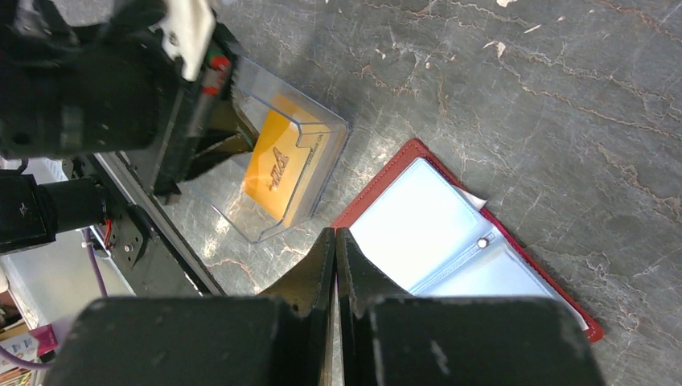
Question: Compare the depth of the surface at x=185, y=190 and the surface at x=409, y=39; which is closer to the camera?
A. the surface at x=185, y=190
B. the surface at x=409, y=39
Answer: B

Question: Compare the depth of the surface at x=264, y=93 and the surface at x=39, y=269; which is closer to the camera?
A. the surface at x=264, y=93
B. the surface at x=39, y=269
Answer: A

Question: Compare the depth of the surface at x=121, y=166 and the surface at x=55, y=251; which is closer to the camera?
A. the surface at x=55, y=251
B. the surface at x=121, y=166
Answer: B

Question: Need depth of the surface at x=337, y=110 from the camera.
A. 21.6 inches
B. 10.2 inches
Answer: B

